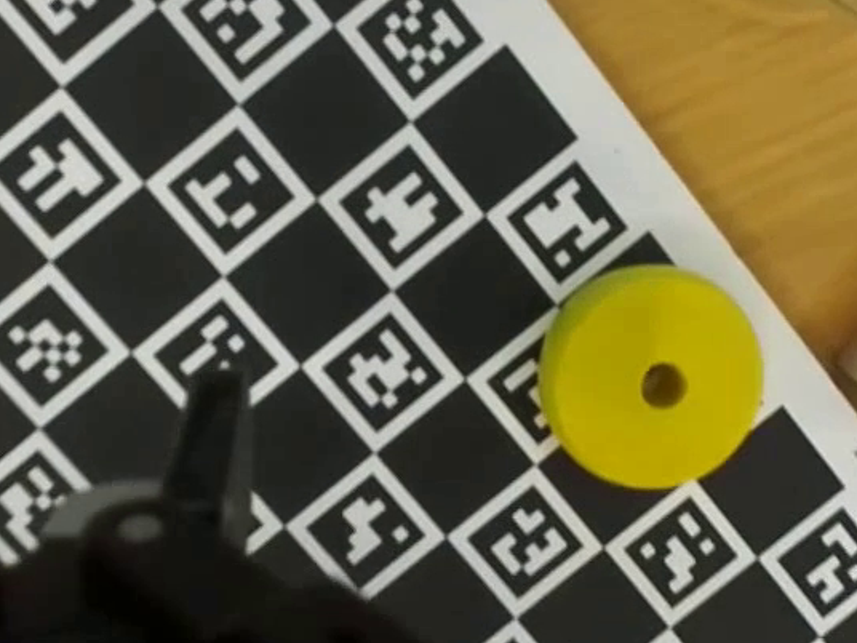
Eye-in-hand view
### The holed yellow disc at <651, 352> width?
approx. 37 mm

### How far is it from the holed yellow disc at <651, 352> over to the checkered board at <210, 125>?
approx. 80 mm

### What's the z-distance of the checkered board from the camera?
approx. 190 mm

